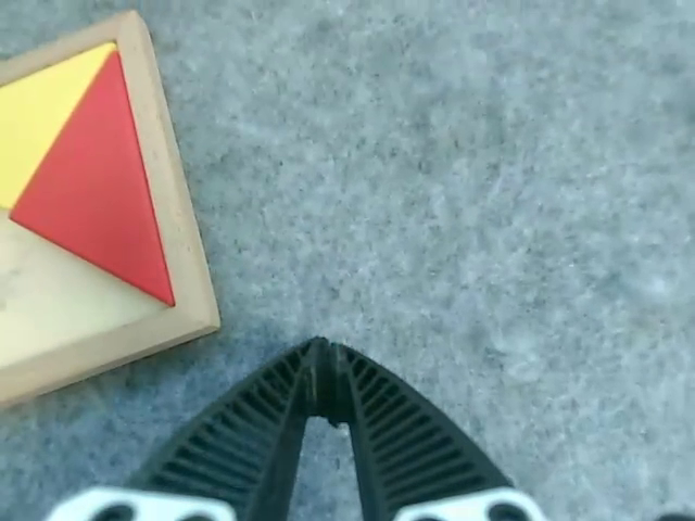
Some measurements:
what's the real distance pixel 5,88 to the red triangle at 92,186
In cm, please. Digits only.
5.7
how far away is the red triangle at 92,186 from the camera in this shot
In cm, please. Digits only.
15.8
How far would I have to move to get from pixel 35,390 to pixel 396,231 in a straight line? In cm, please. Digits only.
11.8
Which of pixel 35,390 and pixel 5,88 is at the front, depth-wise?
pixel 35,390
Pixel 312,94 vs pixel 528,263, which is nearer the lens?
pixel 528,263
